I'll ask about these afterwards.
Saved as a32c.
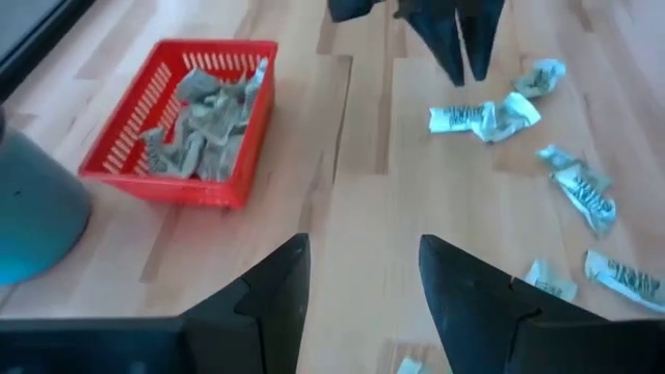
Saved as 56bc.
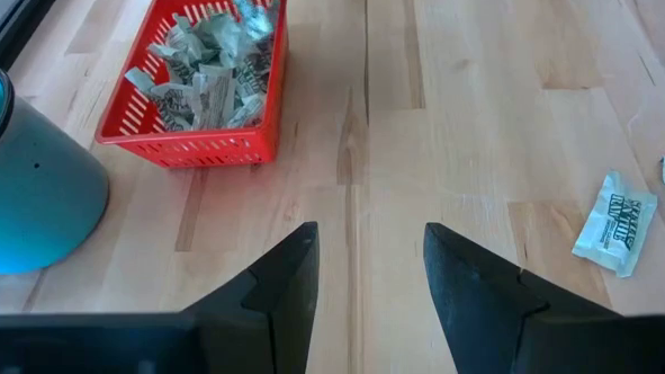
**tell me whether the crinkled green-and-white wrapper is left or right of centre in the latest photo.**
right

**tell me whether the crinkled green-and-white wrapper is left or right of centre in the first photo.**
right

